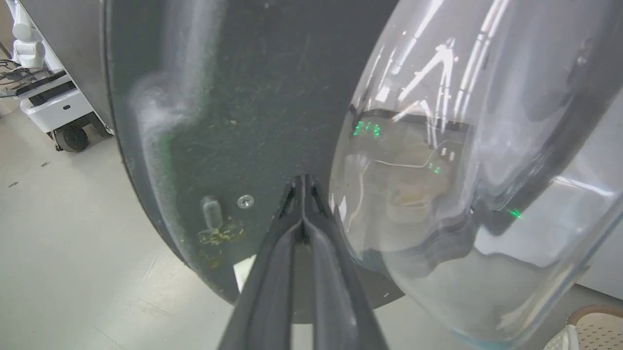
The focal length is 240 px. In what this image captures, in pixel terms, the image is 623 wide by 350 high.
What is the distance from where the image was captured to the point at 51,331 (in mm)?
468

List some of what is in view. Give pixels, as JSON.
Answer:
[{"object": "door", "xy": [219, 97]}]

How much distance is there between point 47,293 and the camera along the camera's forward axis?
1.686ft
